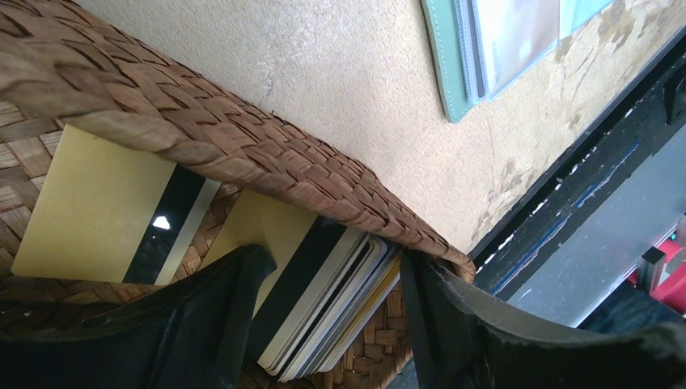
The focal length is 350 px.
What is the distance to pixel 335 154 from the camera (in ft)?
0.51

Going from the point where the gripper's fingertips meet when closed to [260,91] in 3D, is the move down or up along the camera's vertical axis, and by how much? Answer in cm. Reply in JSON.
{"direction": "up", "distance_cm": 6.5}

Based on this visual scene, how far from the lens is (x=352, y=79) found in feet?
0.51

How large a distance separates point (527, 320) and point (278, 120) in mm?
109

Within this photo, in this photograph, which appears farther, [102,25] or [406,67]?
[406,67]

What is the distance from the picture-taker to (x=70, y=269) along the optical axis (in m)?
0.14

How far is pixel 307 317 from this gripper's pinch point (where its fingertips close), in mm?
31

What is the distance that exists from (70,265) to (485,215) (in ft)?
0.88

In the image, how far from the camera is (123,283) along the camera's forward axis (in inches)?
5.88

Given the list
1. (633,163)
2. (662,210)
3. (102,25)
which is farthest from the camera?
(662,210)

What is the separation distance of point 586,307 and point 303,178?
0.80 m

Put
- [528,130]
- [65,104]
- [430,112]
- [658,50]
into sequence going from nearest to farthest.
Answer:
[65,104] < [430,112] < [528,130] < [658,50]

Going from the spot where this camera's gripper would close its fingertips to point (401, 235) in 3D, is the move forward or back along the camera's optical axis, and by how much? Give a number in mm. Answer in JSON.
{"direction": "back", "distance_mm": 48}

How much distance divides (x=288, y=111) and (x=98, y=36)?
0.238 feet

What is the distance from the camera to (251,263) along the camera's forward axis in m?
0.14

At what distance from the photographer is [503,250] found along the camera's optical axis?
33.7 centimetres

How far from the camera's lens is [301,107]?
0.490ft

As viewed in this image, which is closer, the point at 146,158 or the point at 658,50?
the point at 146,158

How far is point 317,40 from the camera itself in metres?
0.14

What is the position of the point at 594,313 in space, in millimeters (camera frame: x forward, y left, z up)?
(798, -572, -271)

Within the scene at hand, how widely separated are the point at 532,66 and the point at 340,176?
171 millimetres

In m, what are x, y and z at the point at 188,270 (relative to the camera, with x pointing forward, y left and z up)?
(0.161, 0.074, -0.034)

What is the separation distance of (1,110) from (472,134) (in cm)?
21.6

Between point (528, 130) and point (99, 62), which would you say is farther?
point (528, 130)

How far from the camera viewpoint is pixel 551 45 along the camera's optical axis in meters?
0.19

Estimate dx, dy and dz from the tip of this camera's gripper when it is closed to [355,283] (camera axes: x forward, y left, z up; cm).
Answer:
(0.2, -1.1, -1.3)

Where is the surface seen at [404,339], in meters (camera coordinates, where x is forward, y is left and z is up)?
(0.156, -0.026, -0.064)
